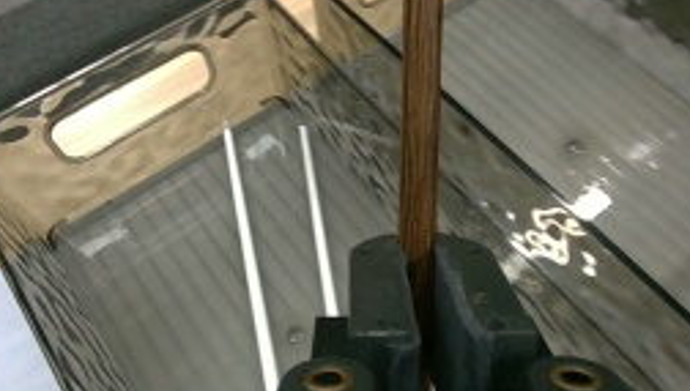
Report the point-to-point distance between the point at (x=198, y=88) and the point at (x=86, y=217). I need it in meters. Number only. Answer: 0.090
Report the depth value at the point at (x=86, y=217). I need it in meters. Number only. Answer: 0.316
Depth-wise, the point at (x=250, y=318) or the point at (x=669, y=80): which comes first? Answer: point at (x=250, y=318)
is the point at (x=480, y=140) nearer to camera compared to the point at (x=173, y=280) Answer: yep
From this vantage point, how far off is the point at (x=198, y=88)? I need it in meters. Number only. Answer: 0.314
